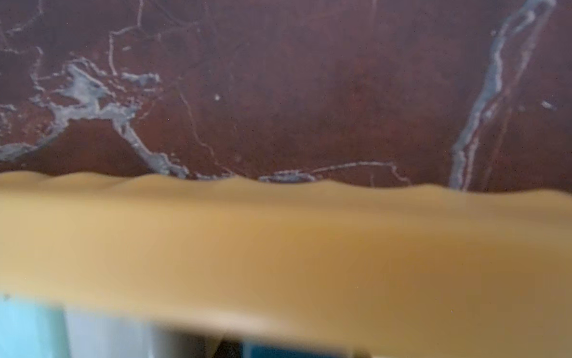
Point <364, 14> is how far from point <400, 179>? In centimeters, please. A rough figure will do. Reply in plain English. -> As the crow flies, point <400, 179> to point <364, 14> is 4 cm.
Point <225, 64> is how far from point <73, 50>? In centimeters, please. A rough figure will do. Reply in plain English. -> As the crow flies, point <73, 50> to point <225, 64> is 5 cm.
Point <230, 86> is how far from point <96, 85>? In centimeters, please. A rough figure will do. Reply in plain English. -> As the crow flies, point <96, 85> to point <230, 86> is 5 cm.
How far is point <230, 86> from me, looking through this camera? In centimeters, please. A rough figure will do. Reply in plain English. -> Looking through the camera, point <230, 86> is about 9 cm away.
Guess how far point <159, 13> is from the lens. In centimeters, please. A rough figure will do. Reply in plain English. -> Point <159, 13> has a depth from the camera of 9 cm.
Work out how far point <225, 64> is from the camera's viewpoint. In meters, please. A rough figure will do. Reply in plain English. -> The camera sees point <225, 64> at a depth of 0.09 m.
